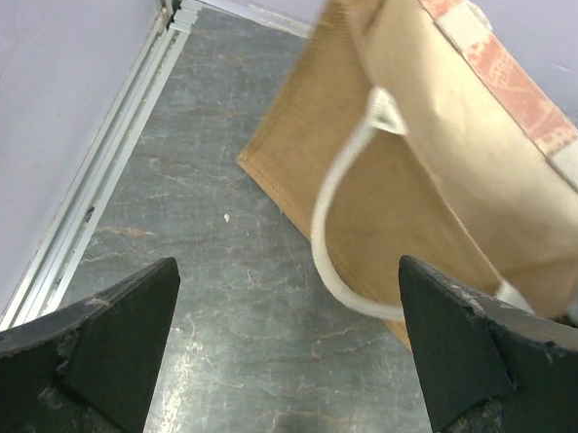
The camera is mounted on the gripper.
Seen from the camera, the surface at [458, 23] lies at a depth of 31.5 centimetres.
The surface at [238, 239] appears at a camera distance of 48.5 centimetres.
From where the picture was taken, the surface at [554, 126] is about 31.9 centimetres away.
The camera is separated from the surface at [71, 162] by 51.3 centimetres.
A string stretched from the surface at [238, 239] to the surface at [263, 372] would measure 16.1 centimetres.
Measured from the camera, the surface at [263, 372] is 43.8 centimetres away.
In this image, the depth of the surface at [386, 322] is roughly 46.8 centimetres.
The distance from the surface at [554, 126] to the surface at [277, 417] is 40.1 centimetres.
